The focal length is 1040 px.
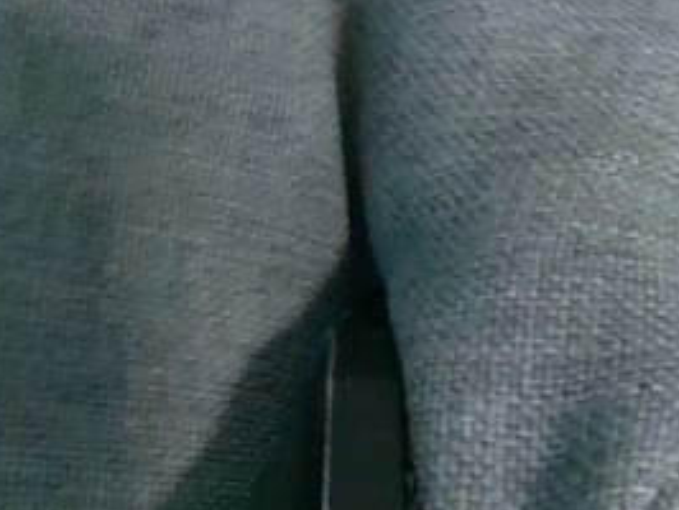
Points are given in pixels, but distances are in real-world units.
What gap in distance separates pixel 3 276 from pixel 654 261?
2.17 inches

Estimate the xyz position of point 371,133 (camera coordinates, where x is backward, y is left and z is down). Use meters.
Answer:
(-0.098, -0.003, -0.012)

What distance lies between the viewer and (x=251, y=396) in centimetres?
9.2

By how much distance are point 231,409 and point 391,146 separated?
0.03m

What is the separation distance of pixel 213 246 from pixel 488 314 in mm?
29

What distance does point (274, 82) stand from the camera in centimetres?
10.3

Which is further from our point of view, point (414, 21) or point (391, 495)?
point (414, 21)

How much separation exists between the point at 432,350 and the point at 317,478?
1.3cm

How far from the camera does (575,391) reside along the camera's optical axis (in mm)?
74

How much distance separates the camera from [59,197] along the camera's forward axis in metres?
0.10

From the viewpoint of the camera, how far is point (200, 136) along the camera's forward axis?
0.10 m

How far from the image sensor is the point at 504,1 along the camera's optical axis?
98mm

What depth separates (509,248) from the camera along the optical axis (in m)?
0.08

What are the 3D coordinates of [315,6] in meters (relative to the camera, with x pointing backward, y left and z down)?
(-0.106, 0.002, -0.026)

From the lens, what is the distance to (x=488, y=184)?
0.09 metres

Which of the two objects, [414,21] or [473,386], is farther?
[414,21]

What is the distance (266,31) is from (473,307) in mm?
40

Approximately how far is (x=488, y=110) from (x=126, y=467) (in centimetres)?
4.4

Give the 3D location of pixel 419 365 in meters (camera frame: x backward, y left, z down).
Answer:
(-0.080, -0.006, 0.008)

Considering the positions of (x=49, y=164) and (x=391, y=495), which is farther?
(x=49, y=164)

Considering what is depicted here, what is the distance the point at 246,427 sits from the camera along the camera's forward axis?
0.09 meters
